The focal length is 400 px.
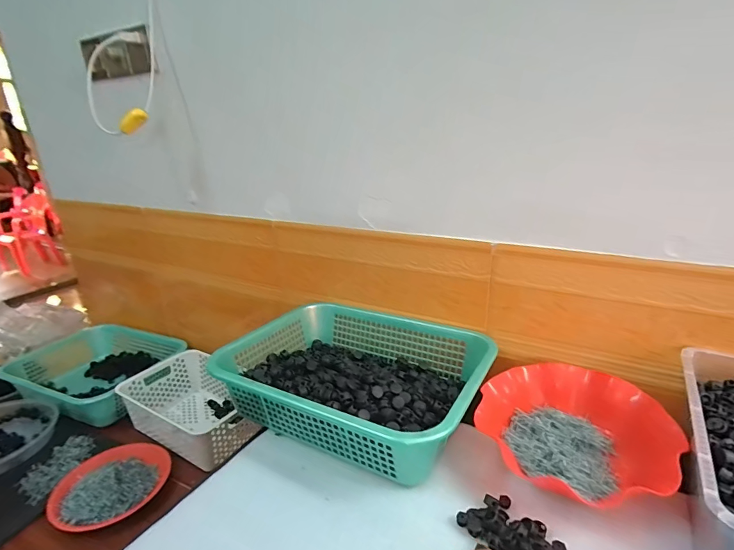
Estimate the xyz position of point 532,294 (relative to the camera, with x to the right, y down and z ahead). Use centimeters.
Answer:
(26.0, 3.1, 63.1)

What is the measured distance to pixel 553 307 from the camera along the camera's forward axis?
2.051ft

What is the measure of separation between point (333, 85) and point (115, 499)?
1.070 meters

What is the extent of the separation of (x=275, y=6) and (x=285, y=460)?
99.3 cm

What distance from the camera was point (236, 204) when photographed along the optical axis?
3.486ft

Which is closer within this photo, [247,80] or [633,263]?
[633,263]

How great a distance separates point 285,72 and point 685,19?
99.7 centimetres

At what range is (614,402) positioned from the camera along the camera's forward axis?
55.4 cm

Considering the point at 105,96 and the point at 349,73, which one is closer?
the point at 105,96

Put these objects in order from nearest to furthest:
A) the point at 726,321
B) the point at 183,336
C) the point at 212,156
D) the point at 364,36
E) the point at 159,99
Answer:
the point at 726,321, the point at 159,99, the point at 212,156, the point at 364,36, the point at 183,336

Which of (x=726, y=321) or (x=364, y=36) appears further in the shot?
(x=364, y=36)

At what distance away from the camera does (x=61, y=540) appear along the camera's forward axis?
69.3 centimetres

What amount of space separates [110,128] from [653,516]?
1177 mm

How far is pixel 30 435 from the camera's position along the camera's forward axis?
0.933m

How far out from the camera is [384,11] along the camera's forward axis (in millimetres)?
1089

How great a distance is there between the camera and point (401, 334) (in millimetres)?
762

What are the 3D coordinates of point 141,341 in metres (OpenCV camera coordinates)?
(-0.696, 0.205, 1.251)

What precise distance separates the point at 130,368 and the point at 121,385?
290mm

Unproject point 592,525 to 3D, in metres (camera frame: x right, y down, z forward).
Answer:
(0.248, 0.275, 0.440)

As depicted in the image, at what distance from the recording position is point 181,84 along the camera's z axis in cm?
87.3

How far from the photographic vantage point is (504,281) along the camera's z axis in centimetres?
64.3

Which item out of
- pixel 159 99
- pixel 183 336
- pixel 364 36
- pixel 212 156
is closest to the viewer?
pixel 159 99

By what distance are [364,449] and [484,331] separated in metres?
0.299
